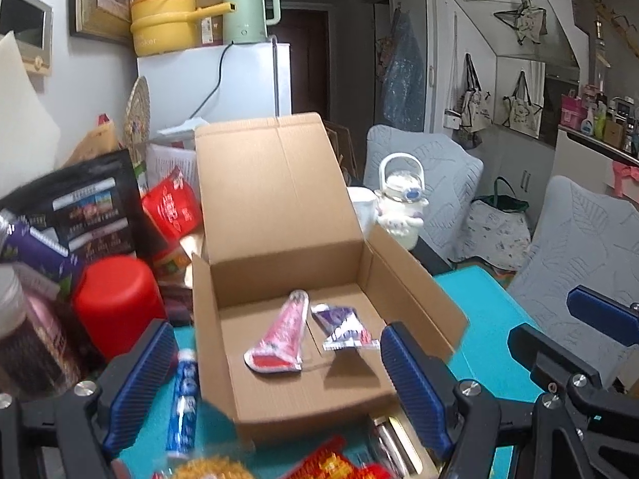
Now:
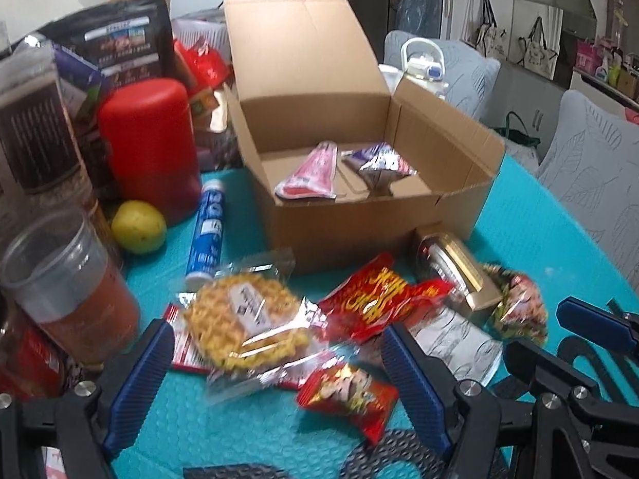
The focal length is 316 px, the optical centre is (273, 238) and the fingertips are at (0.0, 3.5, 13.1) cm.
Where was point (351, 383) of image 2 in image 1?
out of view
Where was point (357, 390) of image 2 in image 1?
out of view
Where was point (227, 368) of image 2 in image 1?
out of view
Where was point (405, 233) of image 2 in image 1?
[359, 414]
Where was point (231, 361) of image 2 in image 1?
out of view
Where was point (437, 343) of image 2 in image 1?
out of view
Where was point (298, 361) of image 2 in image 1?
out of view
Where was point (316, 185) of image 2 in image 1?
[284, 353]
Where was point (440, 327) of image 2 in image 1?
out of view
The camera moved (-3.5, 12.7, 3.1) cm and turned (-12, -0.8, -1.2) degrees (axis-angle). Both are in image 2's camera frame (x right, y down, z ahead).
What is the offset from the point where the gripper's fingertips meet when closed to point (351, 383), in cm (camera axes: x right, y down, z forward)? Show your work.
Same point in image 1: out of view, so can't triangulate
Depth ≈ 17.7 cm
Right of the camera ≈ 4.9 cm
Down from the camera ≈ 9.0 cm
Offset = (right, down, depth) − fingertips = (4.9, 9.0, 17.7) − (0.0, 3.5, 13.1) = (4.9, 5.5, 4.6) cm
Between the fingers? no
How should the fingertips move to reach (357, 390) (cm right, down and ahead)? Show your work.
Same point in image 1: out of view, so can't triangulate
Depth ≈ 17.4 cm
Right of the camera ≈ 5.2 cm
Down from the camera ≈ 9.4 cm
Offset = (right, down, depth) − fingertips = (5.2, 9.4, 17.4) − (0.0, 3.5, 13.1) = (5.2, 5.9, 4.3) cm
Between the fingers? no
